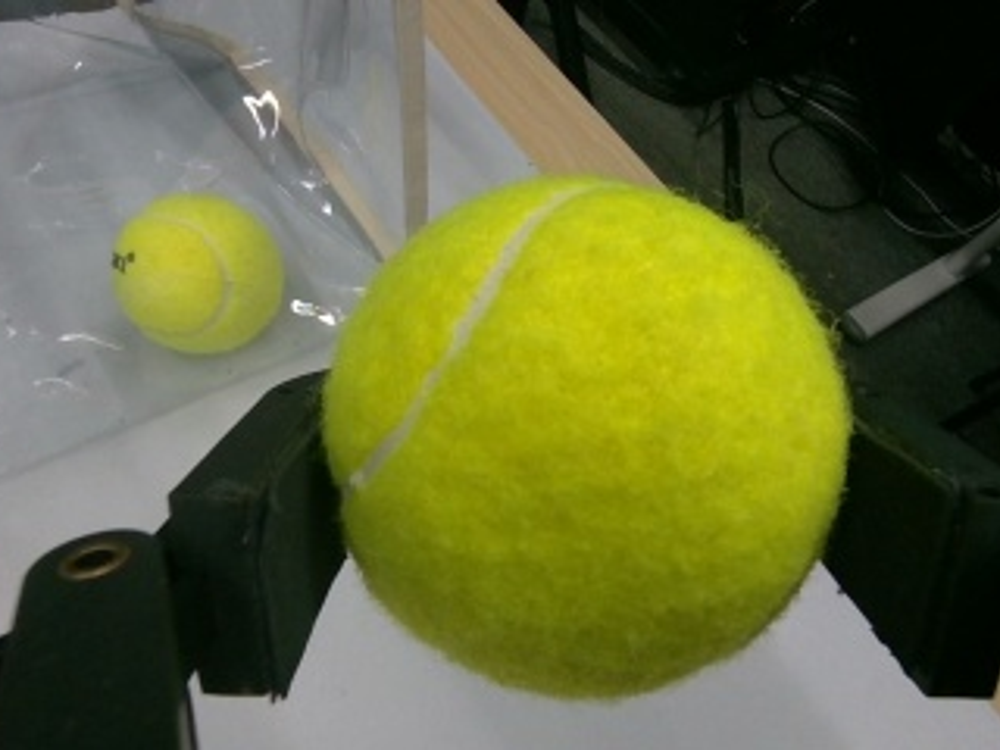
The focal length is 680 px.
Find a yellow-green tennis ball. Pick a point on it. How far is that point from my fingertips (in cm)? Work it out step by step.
Where the fingertips would meet: pixel (568, 413), depth ≈ 11.2 cm
Yellow-green tennis ball: pixel (195, 260), depth ≈ 26.1 cm
Forward = object depth − fingertip depth = 26.1 − 11.2 = 14.9 cm
Right of the fingertips ≈ -13.2 cm
Down from the fingertips ≈ -5.0 cm
Straight-line distance = √(forward² + right² + down²) = √(14.9² + (-13.2)² + (-5.0)²) = 20.5 cm
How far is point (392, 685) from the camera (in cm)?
26.0
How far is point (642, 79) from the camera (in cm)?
156.8
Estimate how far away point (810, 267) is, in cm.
141.2
